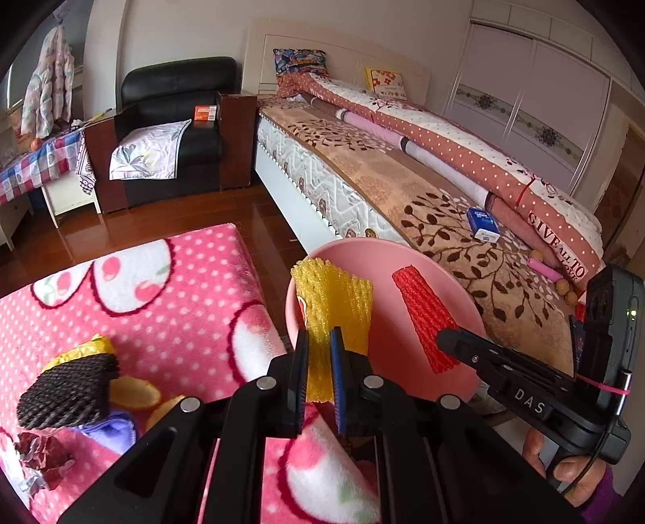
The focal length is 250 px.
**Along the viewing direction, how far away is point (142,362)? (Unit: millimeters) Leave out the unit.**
175

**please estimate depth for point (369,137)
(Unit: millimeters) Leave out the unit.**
774

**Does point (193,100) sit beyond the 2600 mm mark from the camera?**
no

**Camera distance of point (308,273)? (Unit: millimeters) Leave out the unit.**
139

